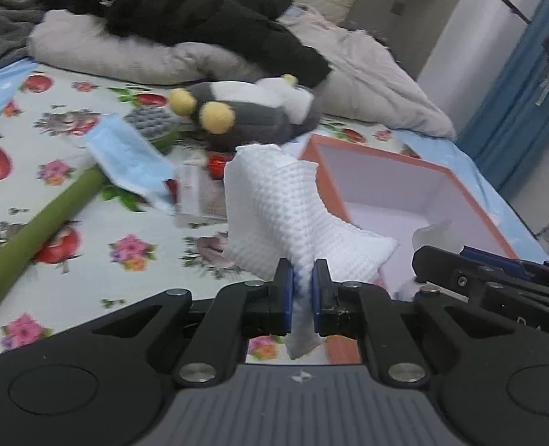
> For the point at (x=541, y=58) and the point at (x=32, y=154), which is farther from the camera? Answer in JSON.
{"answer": "point at (x=541, y=58)"}
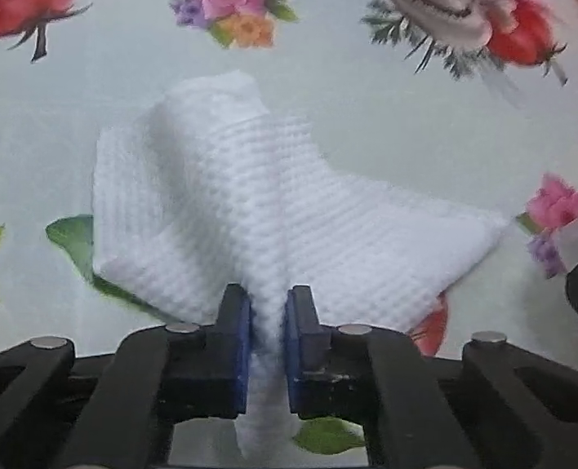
> For the point at (x=82, y=241) and the point at (x=201, y=28), which is farther from the camera? Answer in JSON.
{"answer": "point at (x=201, y=28)"}
